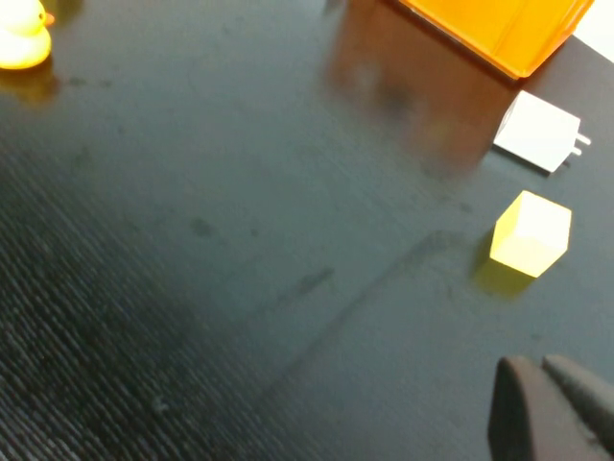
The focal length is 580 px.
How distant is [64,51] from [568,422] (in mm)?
413

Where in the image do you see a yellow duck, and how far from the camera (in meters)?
[21, 38], 0.379 meters

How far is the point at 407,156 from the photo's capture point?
0.44 m

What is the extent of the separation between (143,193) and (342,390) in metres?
0.17

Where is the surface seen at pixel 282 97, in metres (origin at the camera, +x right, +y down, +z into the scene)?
(-0.017, -0.109, 0.437)

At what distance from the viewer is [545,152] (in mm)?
452

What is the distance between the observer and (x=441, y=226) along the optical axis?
0.41 meters

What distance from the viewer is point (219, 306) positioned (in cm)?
32.9

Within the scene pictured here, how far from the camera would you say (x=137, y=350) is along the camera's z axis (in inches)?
11.97

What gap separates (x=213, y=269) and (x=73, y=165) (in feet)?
0.36

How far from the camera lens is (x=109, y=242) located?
13.17 inches

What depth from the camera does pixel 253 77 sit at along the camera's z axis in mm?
441

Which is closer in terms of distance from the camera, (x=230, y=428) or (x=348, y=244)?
(x=230, y=428)

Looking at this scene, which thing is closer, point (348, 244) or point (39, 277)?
point (39, 277)

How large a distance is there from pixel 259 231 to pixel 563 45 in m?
0.40

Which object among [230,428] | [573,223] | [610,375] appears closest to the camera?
[230,428]

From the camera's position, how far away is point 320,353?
328 mm

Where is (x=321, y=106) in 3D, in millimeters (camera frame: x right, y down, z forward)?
(13, -104, 443)
